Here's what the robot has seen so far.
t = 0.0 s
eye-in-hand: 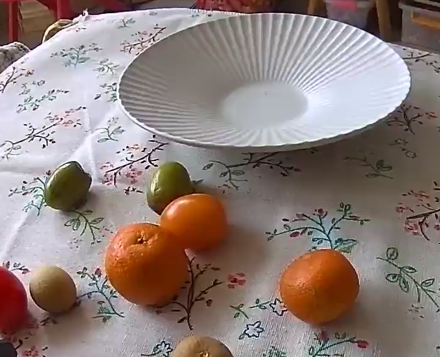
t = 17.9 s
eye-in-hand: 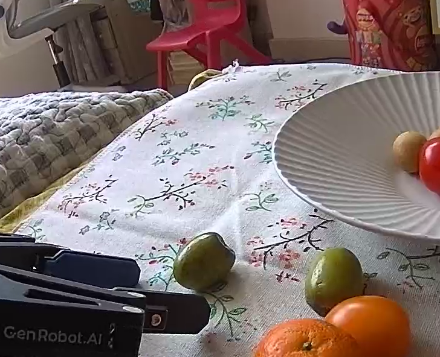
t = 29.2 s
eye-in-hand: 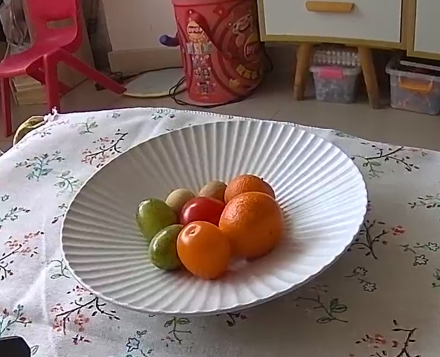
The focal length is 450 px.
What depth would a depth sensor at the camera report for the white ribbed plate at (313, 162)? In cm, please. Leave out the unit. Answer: 33.2
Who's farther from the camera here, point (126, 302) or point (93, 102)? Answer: point (93, 102)
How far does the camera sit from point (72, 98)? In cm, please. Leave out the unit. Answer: 160.8
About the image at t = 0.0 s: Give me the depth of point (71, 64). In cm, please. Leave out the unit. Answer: 45.0
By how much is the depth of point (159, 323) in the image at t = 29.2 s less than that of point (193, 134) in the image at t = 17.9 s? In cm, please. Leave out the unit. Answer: 14.6
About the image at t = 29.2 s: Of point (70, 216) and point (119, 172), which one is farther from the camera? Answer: point (119, 172)
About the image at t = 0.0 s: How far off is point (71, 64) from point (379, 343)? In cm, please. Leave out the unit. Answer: 40.4
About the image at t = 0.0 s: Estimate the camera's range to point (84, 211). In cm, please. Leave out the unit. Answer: 28.1
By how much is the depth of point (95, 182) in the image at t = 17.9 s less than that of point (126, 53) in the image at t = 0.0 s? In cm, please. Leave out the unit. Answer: 7.2
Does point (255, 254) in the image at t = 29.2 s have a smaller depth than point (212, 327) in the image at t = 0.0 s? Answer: No.
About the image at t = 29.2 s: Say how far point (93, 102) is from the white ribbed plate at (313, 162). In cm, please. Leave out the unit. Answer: 133.5
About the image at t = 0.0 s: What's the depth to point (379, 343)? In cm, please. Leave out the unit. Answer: 18.4
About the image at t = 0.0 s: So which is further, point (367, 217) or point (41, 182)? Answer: point (41, 182)
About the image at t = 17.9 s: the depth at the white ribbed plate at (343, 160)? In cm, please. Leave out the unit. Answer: 26.9
